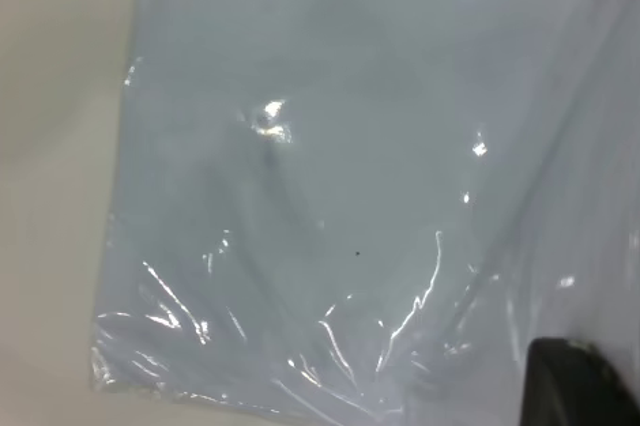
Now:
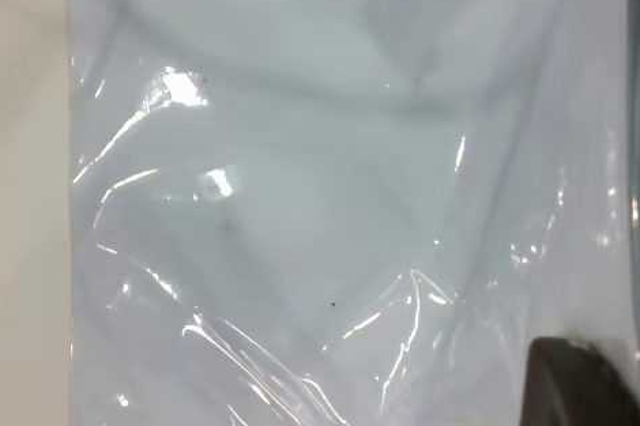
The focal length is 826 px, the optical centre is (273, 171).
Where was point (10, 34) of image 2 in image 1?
[53, 44]
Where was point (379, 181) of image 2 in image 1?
[451, 186]
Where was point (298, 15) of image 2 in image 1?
[364, 21]
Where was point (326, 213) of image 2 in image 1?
[395, 218]
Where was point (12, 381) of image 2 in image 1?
[58, 392]
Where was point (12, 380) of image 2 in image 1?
[58, 391]
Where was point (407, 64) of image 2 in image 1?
[480, 69]
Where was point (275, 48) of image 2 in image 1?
[340, 54]
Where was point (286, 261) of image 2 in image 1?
[355, 268]
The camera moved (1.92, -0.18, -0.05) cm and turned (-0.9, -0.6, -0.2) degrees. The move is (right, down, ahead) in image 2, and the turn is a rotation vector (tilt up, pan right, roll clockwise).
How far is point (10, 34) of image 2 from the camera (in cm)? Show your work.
Match in image 1: (53, 44)
Lens distortion: small
With the camera's turn undone = (53, 44) rotated by (0.9, 0.6, 0.2) degrees = (62, 30)
Parallax in x = 62 - 10 = 52 px
Pixels from centre = 62 - 273 = -211 px
Depth = (focal length * move right - pixels from centre * move ahead) / parallax = (826 * 1.92 - (-211) * (-0.05)) / 52 = (1585.92 - 10.55) / 52 = 1575.37 / 52 = 30.3 cm
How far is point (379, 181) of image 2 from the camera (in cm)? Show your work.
Match in image 1: (451, 186)
Lens distortion: small
With the camera's turn undone = (451, 186) rotated by (0.9, 0.6, 0.2) degrees = (460, 174)
Parallax in x = 460 - 379 = 81 px
Pixels from centre = 460 - 273 = 187 px
Depth = (focal length * move right - pixels from centre * move ahead) / parallax = (826 * 1.92 - 187 * (-0.05)) / 81 = (1585.92 - (-9.35)) / 81 = 1595.27 / 81 = 19.7 cm
